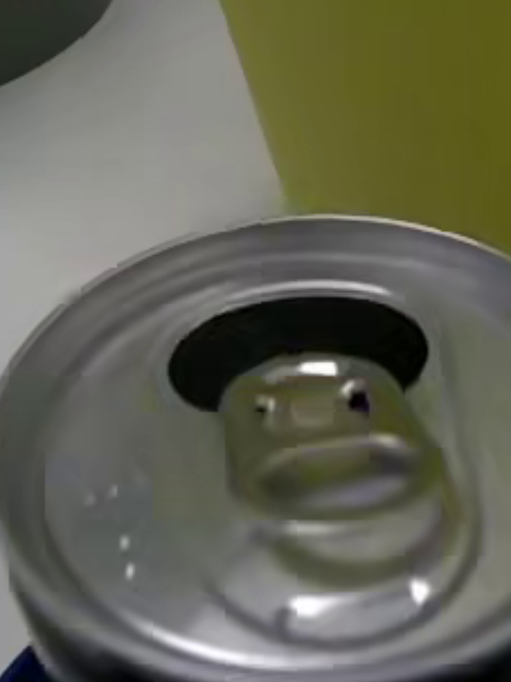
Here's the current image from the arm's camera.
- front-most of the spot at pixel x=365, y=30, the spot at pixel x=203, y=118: The spot at pixel x=365, y=30
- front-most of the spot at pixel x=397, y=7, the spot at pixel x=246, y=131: The spot at pixel x=397, y=7
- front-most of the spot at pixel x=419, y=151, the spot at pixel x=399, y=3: The spot at pixel x=399, y=3
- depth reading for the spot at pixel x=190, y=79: 12.0 inches
